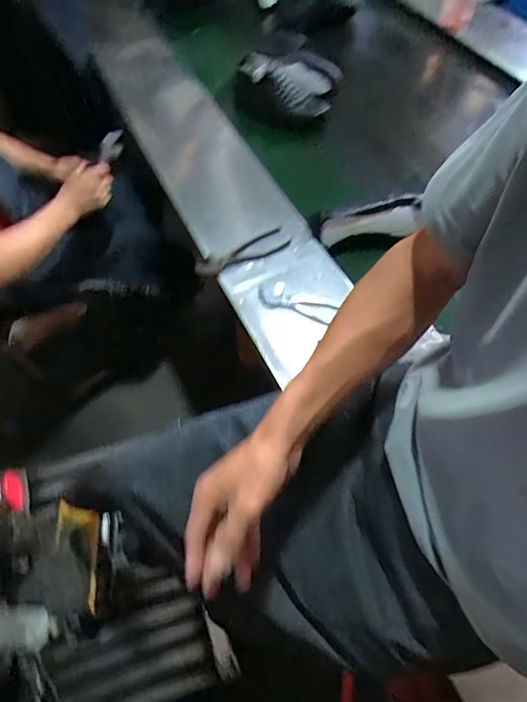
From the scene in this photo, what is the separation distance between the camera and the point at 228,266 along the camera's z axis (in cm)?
86.6

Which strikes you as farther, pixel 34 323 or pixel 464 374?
pixel 34 323

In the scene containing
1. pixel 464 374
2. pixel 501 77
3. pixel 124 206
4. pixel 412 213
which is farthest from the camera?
pixel 501 77

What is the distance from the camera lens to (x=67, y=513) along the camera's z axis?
82.3cm

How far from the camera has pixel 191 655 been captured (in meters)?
0.952

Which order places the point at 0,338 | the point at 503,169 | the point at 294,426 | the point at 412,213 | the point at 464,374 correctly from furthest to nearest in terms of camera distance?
the point at 0,338, the point at 412,213, the point at 294,426, the point at 464,374, the point at 503,169

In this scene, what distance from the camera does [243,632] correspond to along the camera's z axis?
0.827 meters

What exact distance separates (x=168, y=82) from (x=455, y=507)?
1615mm

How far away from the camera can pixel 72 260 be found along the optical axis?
111.7 cm

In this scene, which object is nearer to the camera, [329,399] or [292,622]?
[329,399]

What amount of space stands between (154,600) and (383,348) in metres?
0.866

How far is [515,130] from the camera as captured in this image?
304 millimetres

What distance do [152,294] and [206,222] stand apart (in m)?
0.282

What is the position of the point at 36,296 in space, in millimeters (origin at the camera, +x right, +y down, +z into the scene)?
(-632, -152, 1192)

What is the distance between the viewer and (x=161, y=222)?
120.4 centimetres

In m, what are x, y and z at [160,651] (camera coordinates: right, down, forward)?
(-0.227, 0.662, 0.945)

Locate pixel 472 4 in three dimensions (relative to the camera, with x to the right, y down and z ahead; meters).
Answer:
(0.684, -1.136, 1.404)

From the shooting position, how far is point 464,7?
1.402 metres

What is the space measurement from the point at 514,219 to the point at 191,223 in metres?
1.120

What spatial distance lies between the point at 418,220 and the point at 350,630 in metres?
0.738

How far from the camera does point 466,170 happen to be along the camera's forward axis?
1.154ft

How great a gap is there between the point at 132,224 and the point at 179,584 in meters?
0.900

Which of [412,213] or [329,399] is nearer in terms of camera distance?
[329,399]
